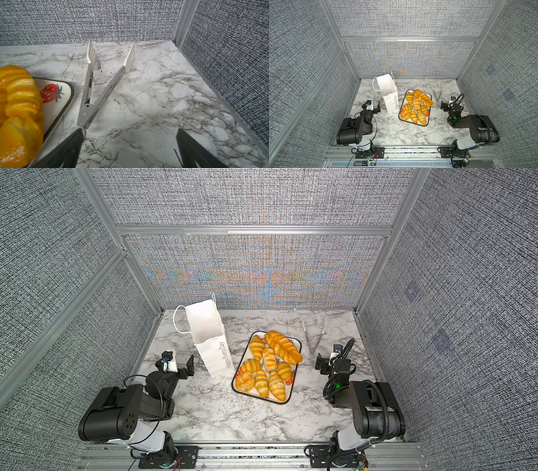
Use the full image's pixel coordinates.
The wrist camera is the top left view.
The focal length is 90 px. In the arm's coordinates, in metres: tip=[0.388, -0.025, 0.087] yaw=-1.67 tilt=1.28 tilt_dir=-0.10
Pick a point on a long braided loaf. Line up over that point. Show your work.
Long braided loaf: pixel (19, 101)
Spot straight below the gripper: (129, 153)
Gap right in the picture: about -0.171 m
Gap up in the picture: about 0.051 m
Picture right, in the arm's axes = (cos(yaw), sin(yaw)) = (cos(-1.67), sin(-1.67)) = (-0.099, -0.995)
Picture up, in the arm's axes = (-sin(yaw), cos(yaw)) = (0.995, -0.099)
Move = gap right * picture right + gap up * picture up = -0.171 * (-0.099, -0.995) + 0.051 * (0.995, -0.099) = (0.068, 0.165) m
Target = tip + move = (0.388, -0.025) + (0.068, 0.165) = (0.456, 0.140) m
Distance to move = sqrt(0.068^2 + 0.165^2) = 0.178 m
Already lined up (within 0.02 m)? 0.178 >= 0.02, so no
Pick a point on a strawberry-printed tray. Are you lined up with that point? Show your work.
Strawberry-printed tray: pixel (62, 89)
Spot straight below the gripper: (129, 153)
Gap right in the picture: about -0.157 m
Gap up in the picture: about 0.113 m
Picture right, in the arm's axes = (cos(yaw), sin(yaw)) = (cos(-1.67), sin(-1.67)) = (-0.099, -0.995)
Picture up, in the arm's axes = (-sin(yaw), cos(yaw)) = (0.995, -0.099)
Move = gap right * picture right + gap up * picture up = -0.157 * (-0.099, -0.995) + 0.113 * (0.995, -0.099) = (0.128, 0.145) m
Target = tip + move = (0.388, -0.025) + (0.128, 0.145) = (0.516, 0.120) m
Distance to move = sqrt(0.128^2 + 0.145^2) = 0.193 m
Lined up (within 0.02 m)? 0.193 >= 0.02, so no
